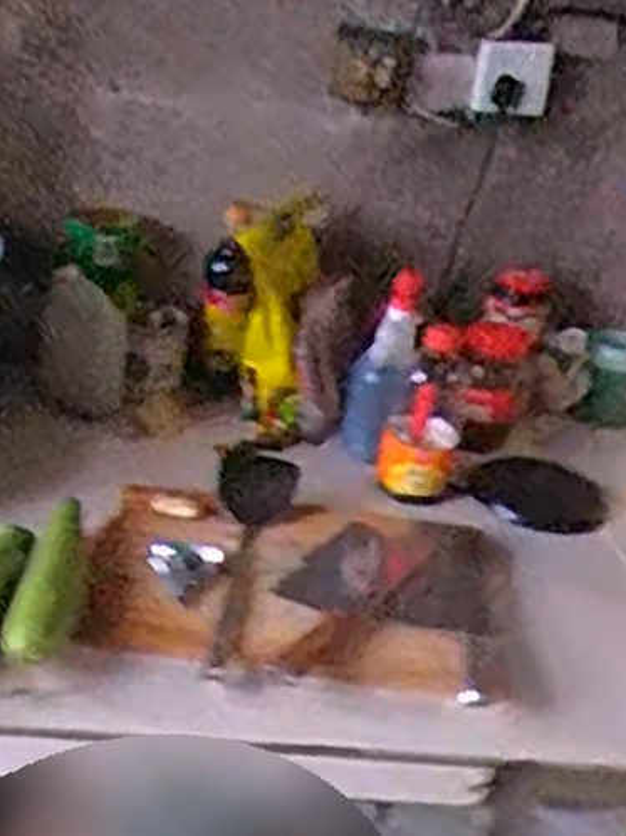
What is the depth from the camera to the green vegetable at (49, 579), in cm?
110.1
